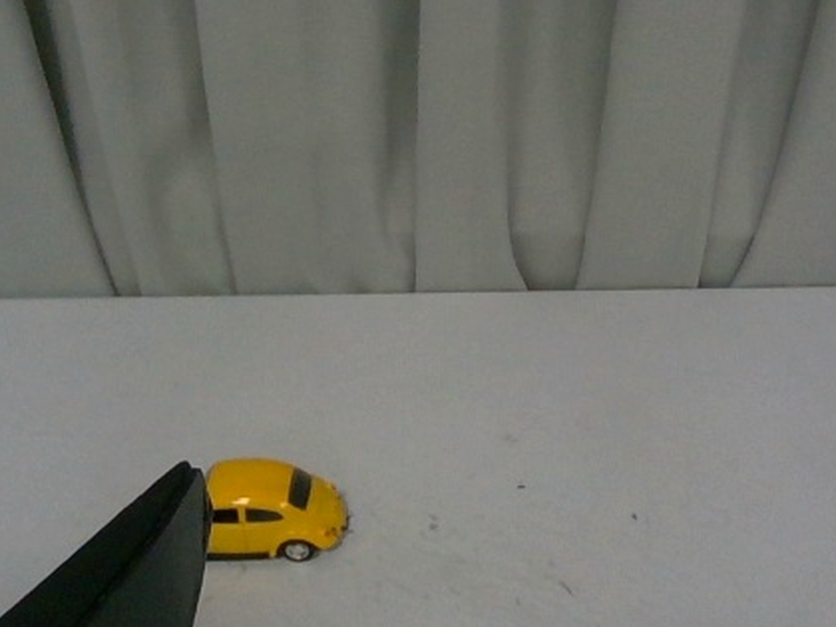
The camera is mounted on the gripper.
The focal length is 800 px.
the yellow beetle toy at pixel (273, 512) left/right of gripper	left
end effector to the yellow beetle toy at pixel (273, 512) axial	19 centimetres
